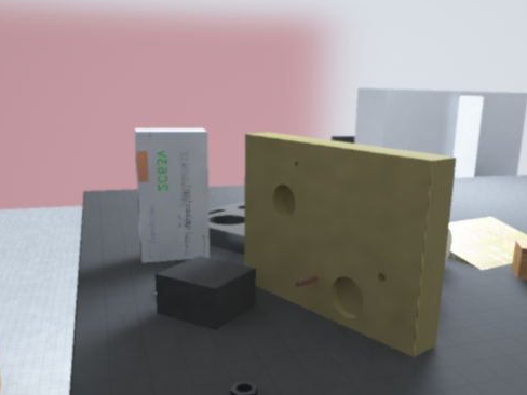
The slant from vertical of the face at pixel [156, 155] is 0 degrees.
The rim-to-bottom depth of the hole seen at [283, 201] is 0.5 in.
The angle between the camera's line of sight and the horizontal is 12 degrees.
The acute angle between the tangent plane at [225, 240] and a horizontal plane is 90 degrees.
